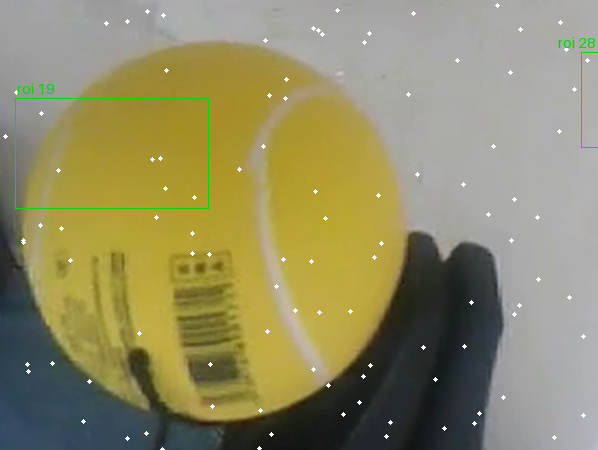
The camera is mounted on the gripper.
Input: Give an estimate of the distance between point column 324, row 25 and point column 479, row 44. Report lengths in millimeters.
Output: approx. 49 mm
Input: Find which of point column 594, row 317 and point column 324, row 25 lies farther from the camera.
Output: point column 594, row 317
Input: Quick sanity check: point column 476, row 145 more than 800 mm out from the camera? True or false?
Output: false
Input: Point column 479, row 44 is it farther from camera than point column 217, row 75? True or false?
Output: true
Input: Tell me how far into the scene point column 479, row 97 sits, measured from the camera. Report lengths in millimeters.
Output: approx. 346 mm
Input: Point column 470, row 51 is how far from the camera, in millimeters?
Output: approx. 330 mm
